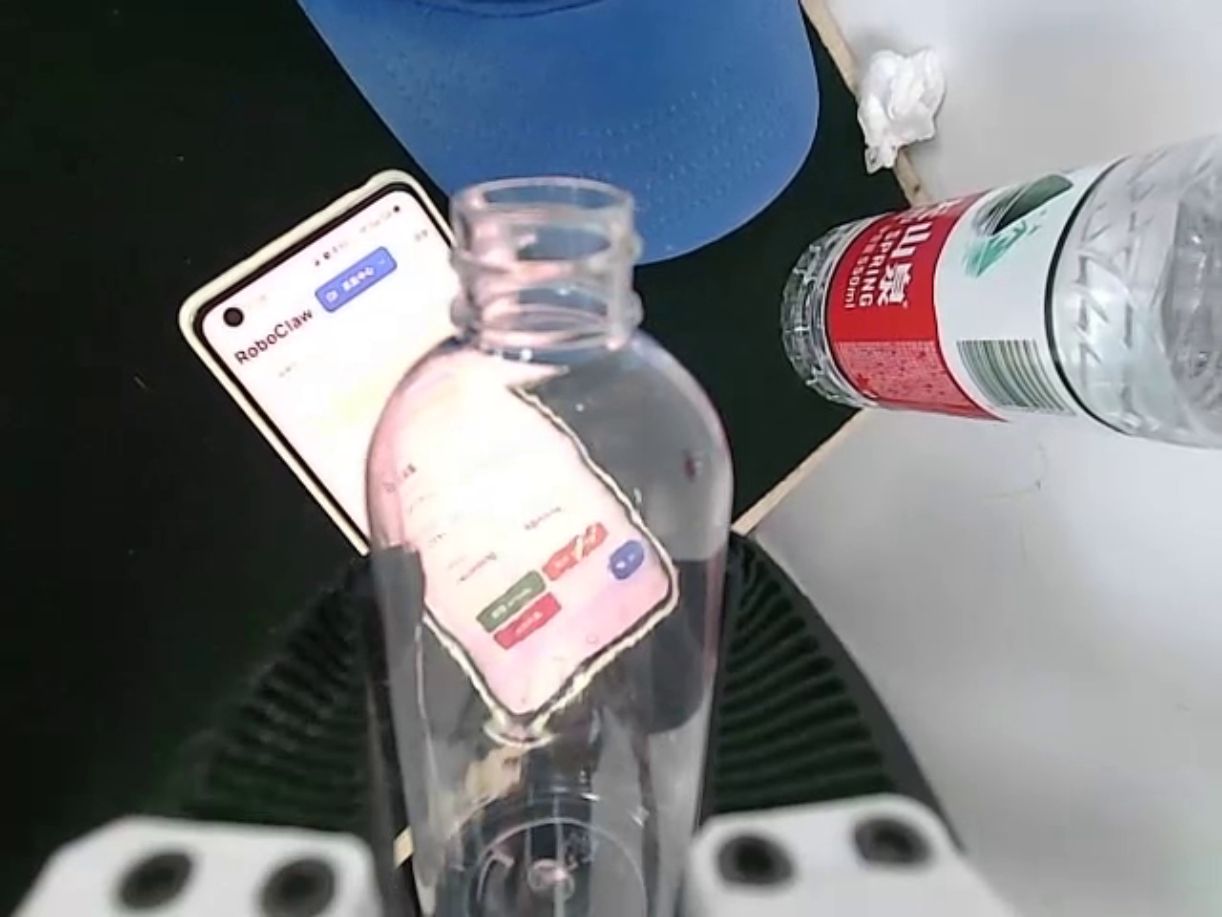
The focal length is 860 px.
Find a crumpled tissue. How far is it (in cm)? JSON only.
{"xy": [902, 98], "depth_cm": 28.3}
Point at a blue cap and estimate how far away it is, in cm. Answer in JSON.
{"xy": [575, 98], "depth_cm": 24.3}
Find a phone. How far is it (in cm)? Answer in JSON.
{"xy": [327, 325], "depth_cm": 24.1}
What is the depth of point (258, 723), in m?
0.094
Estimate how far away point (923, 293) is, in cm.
22.1
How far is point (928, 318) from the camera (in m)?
0.220
